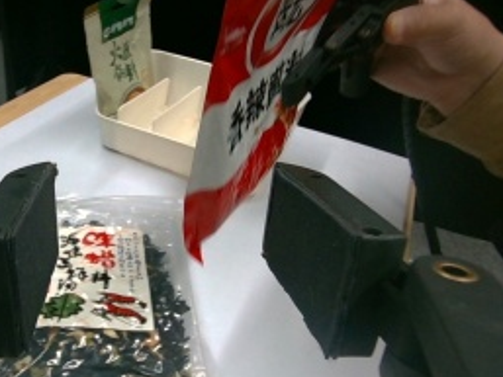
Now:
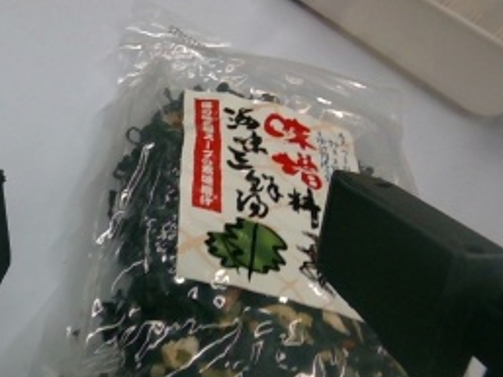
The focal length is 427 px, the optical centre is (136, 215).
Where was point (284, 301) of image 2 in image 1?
[78, 328]
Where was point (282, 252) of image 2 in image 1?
[81, 305]
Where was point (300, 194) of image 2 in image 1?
[99, 272]
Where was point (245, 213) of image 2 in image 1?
[62, 290]
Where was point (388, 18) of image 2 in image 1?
[171, 155]
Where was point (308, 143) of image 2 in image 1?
[110, 243]
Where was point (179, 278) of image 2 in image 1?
hidden
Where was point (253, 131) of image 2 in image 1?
[75, 245]
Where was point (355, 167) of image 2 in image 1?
[142, 249]
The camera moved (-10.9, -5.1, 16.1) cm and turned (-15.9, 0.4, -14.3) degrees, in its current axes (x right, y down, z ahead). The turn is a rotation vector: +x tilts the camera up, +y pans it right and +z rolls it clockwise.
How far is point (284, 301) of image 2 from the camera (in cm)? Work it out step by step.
Same point in image 1: (78, 328)
Lens distortion: small
Without the rotation = (78, 328) rotated by (15.9, -0.4, 14.3) degrees = (66, 191)
Shift in x = 66 − 284 = -218 px
Pixels from centre = 66 − 136 = -70 px
Depth = (focal length × move right − pixels from centre × move ahead) ÷ shift = (427 × (-10.9) − (-70) × 16.1) ÷ (-218) = (-4654.3 − (-1127)) ÷ (-218) = -3527.3 ÷ (-218) = 16.2 cm
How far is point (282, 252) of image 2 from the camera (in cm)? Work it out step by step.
Same point in image 1: (81, 305)
Lens distortion: small
Without the rotation = (81, 305) rotated by (15.9, -0.4, 14.3) degrees = (73, 170)
Shift in x = 73 − 282 = -209 px
Pixels from centre = 73 − 136 = -63 px
Depth = (focal length × move right − pixels from centre × move ahead) ÷ shift = (427 × (-10.9) − (-63) × 16.1) ÷ (-209) = (-4654.3 − (-1014.3)) ÷ (-209) = -3640 ÷ (-209) = 17.4 cm
